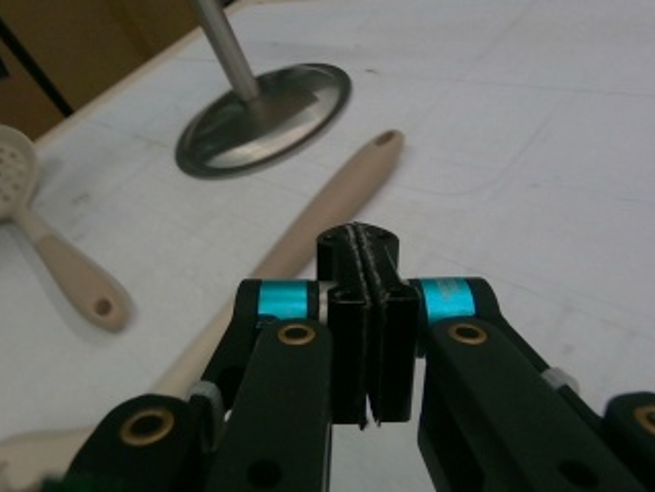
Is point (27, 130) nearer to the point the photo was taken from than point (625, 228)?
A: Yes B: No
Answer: B
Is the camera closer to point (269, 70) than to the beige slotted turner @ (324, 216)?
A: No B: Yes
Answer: A
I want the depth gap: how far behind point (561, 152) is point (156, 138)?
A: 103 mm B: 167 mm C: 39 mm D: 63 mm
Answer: B
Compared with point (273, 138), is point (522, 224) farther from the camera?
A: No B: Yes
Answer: A
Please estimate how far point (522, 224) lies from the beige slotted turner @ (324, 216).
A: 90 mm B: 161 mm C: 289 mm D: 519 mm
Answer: A
